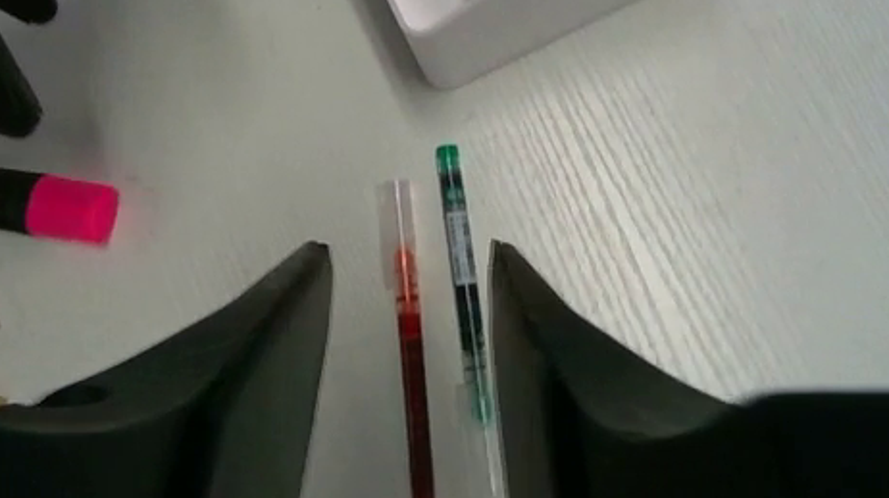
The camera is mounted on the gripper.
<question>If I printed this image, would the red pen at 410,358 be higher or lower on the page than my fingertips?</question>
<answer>lower</answer>
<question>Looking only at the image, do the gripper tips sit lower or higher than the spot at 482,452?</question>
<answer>higher</answer>
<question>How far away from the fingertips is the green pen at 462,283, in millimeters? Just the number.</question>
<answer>159</answer>
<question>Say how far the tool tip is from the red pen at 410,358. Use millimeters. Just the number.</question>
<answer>164</answer>
